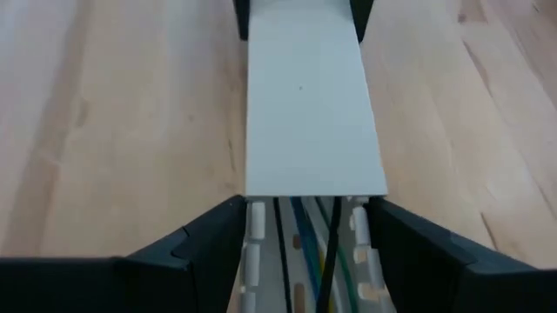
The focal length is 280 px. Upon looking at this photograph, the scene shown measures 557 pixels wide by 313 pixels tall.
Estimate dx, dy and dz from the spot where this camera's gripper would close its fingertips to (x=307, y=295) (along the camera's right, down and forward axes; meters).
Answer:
(0.002, 0.044, 0.020)

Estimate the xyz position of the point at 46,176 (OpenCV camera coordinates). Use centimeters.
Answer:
(-11.6, 0.8, 13.8)

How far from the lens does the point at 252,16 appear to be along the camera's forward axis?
13.0 centimetres

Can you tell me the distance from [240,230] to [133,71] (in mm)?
131

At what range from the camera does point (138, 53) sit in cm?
17.4

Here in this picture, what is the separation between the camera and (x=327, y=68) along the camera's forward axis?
11.9 centimetres

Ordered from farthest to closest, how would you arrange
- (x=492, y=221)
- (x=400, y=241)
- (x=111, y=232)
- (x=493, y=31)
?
(x=493, y=31), (x=492, y=221), (x=111, y=232), (x=400, y=241)

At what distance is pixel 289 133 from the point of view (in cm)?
10.4

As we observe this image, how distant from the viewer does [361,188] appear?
9.8 centimetres

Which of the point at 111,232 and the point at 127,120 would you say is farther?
the point at 127,120

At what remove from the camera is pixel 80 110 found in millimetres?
154

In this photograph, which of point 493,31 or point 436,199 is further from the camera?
point 493,31

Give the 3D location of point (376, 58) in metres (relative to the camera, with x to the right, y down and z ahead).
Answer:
(0.066, -0.069, 0.193)

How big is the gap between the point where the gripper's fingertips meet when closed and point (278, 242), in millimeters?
36

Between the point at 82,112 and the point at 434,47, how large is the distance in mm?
234

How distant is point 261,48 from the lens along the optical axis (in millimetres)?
122

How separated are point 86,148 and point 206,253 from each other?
121 mm

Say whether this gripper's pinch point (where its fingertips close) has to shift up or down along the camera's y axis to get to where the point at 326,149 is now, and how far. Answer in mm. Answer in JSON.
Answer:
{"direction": "up", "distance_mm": 23}

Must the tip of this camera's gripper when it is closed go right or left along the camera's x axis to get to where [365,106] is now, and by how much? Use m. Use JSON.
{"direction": "right", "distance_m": 0.024}

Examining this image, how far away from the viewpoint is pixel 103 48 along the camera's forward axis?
6.82 inches

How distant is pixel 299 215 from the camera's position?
140 millimetres

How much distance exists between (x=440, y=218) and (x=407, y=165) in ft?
0.108

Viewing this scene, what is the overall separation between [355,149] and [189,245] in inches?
2.63

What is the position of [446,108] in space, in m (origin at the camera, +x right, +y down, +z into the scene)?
(0.108, -0.033, 0.181)

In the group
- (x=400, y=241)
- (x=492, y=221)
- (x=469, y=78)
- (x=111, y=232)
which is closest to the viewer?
(x=400, y=241)

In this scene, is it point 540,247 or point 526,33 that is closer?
point 540,247

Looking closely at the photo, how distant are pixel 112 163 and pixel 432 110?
0.622 feet
